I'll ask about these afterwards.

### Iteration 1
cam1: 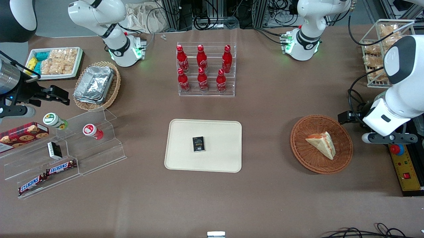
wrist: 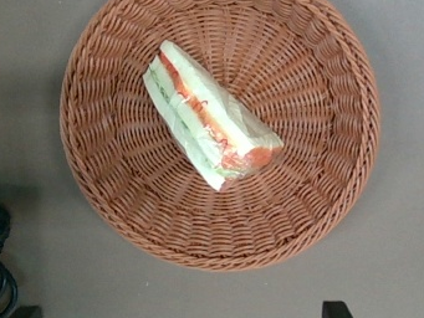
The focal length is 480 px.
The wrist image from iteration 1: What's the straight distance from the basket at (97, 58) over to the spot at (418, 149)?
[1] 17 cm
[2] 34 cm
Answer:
[2]

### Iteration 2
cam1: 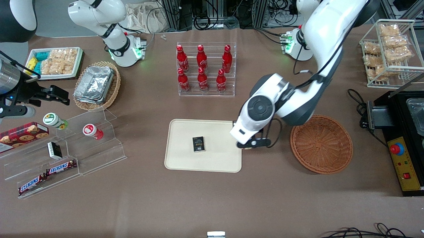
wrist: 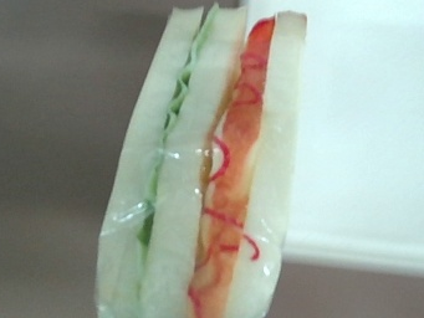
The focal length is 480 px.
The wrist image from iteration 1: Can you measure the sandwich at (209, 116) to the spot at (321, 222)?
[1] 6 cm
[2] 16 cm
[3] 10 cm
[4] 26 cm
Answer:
[2]
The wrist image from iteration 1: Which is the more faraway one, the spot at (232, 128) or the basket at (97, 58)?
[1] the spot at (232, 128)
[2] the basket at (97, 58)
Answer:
[2]
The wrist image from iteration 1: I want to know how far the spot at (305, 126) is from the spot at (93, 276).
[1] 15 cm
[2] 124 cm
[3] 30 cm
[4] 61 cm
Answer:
[3]
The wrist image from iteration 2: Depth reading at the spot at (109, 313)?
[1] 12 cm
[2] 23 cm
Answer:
[1]
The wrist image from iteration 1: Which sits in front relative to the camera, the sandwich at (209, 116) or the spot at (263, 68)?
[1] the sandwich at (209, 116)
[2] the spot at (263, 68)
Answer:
[1]
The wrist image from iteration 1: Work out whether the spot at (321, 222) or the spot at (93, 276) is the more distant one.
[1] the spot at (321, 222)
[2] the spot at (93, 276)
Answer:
[2]
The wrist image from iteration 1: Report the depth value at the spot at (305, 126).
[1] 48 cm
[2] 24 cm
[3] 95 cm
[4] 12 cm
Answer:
[1]
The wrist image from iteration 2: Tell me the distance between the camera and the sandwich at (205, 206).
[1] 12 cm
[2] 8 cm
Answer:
[1]
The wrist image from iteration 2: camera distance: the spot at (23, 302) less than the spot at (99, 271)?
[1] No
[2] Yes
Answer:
[1]
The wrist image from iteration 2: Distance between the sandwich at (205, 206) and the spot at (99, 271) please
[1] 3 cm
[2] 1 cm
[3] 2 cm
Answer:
[1]
